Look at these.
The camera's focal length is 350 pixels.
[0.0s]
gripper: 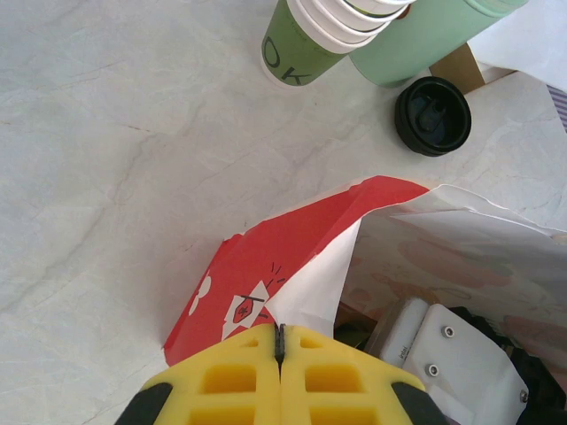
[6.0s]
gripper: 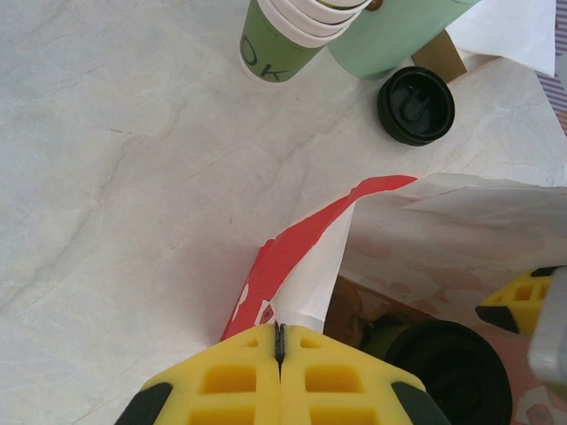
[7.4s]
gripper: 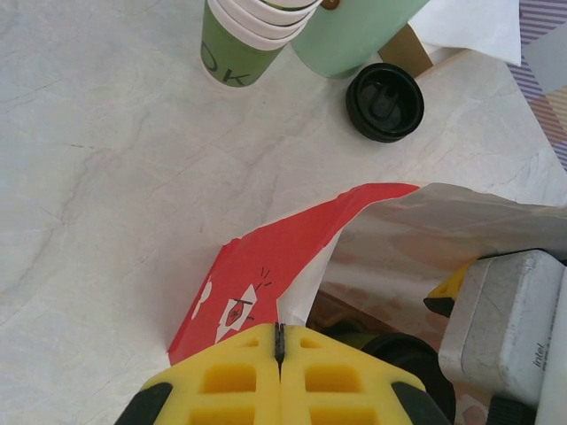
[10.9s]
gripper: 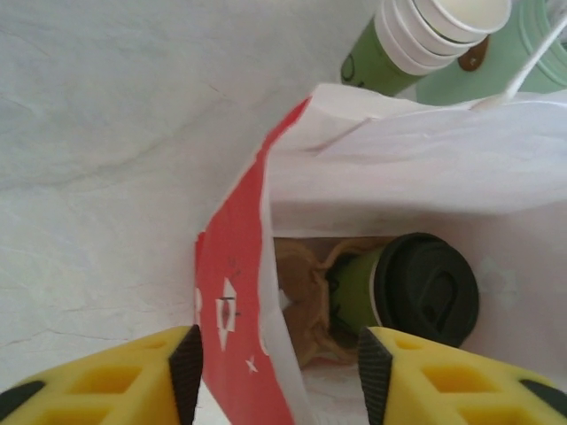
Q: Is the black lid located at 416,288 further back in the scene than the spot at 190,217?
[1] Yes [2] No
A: 2
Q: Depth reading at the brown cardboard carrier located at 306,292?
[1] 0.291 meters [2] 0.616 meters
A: 1
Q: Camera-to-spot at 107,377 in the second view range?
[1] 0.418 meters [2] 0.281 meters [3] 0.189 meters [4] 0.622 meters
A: 2
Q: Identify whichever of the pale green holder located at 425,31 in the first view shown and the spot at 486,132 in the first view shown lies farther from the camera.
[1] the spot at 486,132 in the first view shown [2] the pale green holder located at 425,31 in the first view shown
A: 1
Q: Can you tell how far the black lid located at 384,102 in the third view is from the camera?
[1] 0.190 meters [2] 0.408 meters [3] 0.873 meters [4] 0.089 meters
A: 2
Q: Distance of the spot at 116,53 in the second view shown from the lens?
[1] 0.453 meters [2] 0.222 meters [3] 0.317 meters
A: 3
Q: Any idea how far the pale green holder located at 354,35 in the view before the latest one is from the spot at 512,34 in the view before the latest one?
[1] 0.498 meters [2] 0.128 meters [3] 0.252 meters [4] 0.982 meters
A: 3
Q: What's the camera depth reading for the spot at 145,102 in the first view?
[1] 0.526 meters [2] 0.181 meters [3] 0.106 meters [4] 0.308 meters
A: 4
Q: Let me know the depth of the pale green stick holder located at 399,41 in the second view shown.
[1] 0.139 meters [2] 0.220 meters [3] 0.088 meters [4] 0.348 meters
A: 4
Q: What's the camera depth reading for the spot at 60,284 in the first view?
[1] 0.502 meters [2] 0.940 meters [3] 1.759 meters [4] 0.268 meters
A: 4
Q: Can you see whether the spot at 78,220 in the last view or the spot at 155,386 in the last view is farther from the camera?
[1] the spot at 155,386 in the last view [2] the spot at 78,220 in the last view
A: 2
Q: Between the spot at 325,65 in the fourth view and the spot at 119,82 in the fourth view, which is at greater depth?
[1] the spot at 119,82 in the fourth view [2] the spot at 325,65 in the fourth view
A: 2
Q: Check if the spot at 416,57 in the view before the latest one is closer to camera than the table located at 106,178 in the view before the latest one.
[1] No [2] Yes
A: 1
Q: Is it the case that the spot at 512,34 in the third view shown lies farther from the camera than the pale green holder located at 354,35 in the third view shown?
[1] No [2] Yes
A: 2
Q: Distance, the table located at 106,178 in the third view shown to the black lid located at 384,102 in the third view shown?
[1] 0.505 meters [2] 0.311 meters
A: 2
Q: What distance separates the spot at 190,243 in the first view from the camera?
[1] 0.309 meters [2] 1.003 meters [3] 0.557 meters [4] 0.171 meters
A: 1
